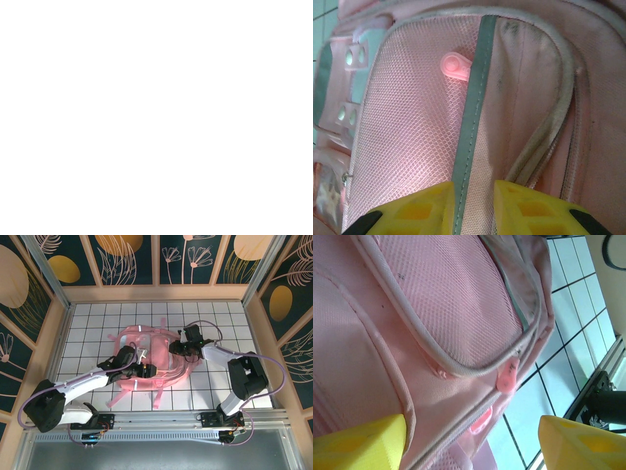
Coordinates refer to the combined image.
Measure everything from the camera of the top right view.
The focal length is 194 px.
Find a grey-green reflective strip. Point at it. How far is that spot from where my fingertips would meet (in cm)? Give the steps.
Where the fingertips would meet: at (473, 191), depth ≈ 9.3 cm
Grey-green reflective strip: at (472, 108), depth ≈ 9.5 cm
Forward = object depth - fingertip depth = 9.5 - 9.3 = 0.2 cm
Right of the fingertips ≈ -0.1 cm
Down from the fingertips ≈ -4.0 cm
Distance = √(forward² + right² + down²) = √(0.2² + (-0.1)² + (-4.0)²) = 4.0 cm
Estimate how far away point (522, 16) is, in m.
0.09
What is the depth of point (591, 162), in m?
0.08
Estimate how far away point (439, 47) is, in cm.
11.0
